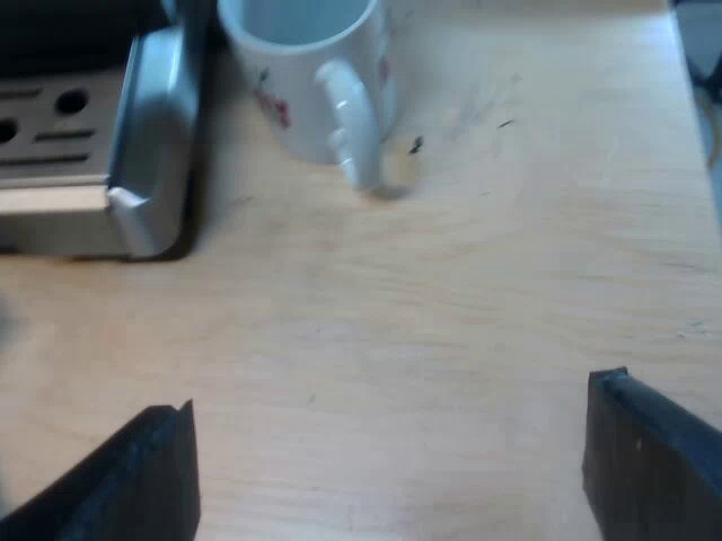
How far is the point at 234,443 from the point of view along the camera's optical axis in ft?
1.128

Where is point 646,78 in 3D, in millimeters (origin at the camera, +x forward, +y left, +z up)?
(419, -166, 124)

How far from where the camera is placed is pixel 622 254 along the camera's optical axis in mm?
368

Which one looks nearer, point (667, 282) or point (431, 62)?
point (667, 282)

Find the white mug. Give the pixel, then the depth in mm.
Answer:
(311, 79), 344 mm

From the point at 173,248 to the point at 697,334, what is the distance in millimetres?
284

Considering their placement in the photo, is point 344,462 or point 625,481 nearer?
point 625,481

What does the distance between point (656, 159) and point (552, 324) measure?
120 mm

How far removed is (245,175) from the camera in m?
0.415

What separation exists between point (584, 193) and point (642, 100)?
0.247ft

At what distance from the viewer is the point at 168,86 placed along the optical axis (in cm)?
38.4

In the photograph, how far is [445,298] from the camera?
0.367 metres

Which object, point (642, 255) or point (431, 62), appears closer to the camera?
point (642, 255)

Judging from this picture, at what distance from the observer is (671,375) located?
0.337 meters

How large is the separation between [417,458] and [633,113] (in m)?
0.239

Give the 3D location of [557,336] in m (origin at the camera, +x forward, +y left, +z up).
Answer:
(0.351, -0.095, -0.027)

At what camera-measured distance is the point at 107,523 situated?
8.0 centimetres

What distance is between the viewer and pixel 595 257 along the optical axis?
0.369 metres
